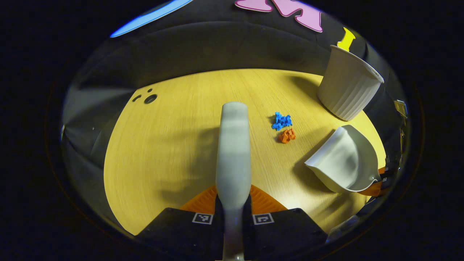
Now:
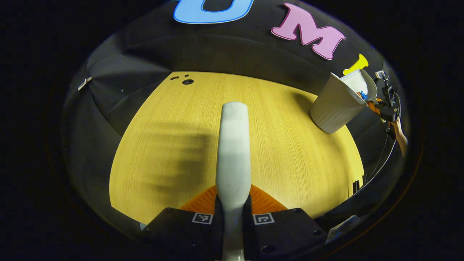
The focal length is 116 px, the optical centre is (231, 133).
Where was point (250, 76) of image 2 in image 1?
[226, 71]
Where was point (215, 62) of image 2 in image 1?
[179, 65]
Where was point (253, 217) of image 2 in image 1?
on the gripper
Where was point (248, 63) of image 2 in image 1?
[218, 56]
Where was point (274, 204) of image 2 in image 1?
on the gripper
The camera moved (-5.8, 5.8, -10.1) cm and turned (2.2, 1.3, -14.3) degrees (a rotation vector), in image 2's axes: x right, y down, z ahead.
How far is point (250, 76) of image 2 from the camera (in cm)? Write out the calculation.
In image 1: (226, 71)
Lens distortion: too large to triangulate
Depth ≈ 53.7 cm
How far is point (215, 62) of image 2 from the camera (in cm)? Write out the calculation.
In image 1: (179, 65)
Lens distortion: too large to triangulate
Depth ≈ 45.4 cm
